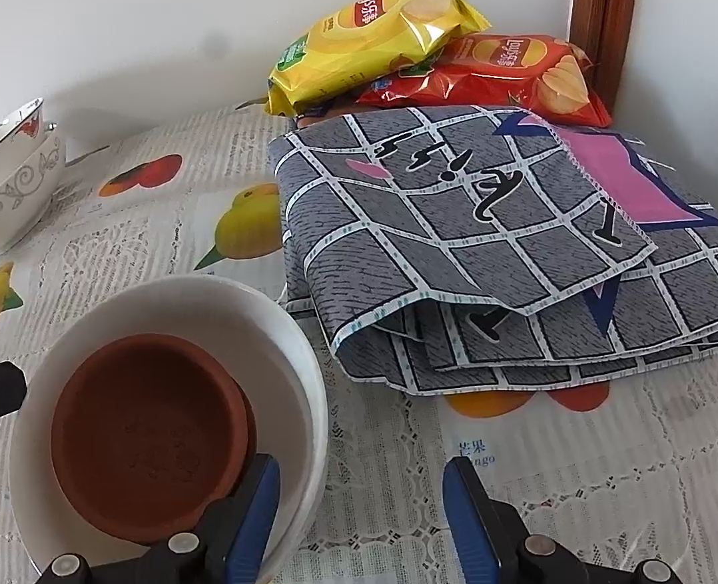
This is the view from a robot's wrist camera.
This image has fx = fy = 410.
Question: What depth would a depth sensor at the camera report for the surface at (535, 541)?
[A] 1.2 cm [B] 3.7 cm [C] 6.7 cm [D] 2.1 cm
Answer: C

Question: What distance separates the surface at (683, 549) from the camera?
[A] 21.5 cm [B] 10.9 cm [C] 83.5 cm [D] 42.3 cm
Answer: B

Question: If I'm looking through this camera, how far away is the surface at (379, 105)?
[A] 32.8 cm [B] 66.3 cm [C] 8.0 cm [D] 16.2 cm
Answer: A

Question: Of the surface at (361, 335) and the surface at (325, 147), which has the smaller depth?
[A] the surface at (361, 335) [B] the surface at (325, 147)
Answer: A

Question: Depth estimate for the surface at (609, 306), please.
[A] 33.1 cm [B] 17.0 cm
Answer: B

